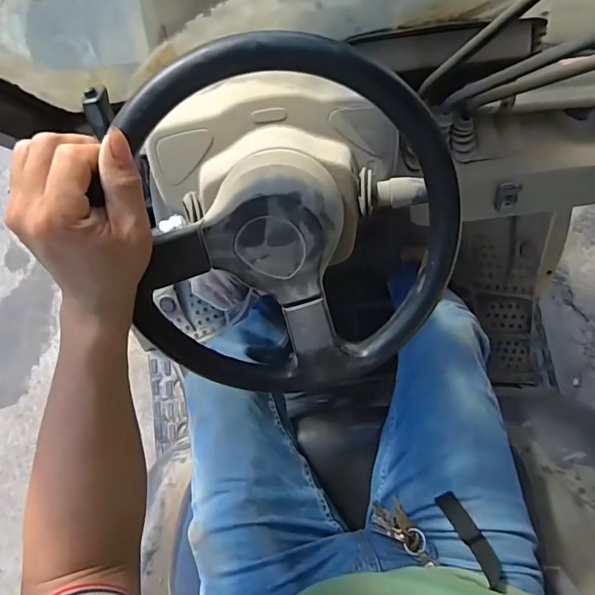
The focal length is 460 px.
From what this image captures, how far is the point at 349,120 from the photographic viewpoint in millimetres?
514

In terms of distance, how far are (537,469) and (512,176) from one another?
46.6cm

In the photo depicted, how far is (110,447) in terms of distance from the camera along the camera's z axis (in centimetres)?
35.3

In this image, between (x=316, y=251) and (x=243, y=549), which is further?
(x=243, y=549)

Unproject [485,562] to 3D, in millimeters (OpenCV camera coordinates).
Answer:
(210, 296, 509)

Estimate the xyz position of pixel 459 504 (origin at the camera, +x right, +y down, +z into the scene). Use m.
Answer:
(0.187, 0.240, 0.528)

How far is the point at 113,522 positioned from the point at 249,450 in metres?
0.229

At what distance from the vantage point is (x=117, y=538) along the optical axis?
0.362 metres

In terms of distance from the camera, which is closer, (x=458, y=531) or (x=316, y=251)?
(x=316, y=251)

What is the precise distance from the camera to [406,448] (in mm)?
584

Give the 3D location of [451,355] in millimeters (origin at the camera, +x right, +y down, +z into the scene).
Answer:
(195, 73, 578)

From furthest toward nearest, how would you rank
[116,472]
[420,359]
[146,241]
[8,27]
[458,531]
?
[420,359] → [458,531] → [8,27] → [116,472] → [146,241]

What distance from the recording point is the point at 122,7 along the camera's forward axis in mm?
685

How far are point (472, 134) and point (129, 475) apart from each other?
0.631 m

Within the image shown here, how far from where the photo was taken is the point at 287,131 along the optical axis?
514mm

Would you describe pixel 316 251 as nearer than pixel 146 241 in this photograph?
No

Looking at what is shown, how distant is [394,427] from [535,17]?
58.6cm

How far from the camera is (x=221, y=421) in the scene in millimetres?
582

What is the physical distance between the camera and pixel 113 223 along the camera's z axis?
0.287 meters

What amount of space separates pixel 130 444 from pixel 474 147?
61.4 cm

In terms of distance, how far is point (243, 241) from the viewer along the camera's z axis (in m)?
0.386

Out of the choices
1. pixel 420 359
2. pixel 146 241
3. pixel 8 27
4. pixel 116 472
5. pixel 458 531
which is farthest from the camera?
pixel 420 359

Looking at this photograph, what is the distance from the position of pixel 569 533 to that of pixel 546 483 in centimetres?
7.2
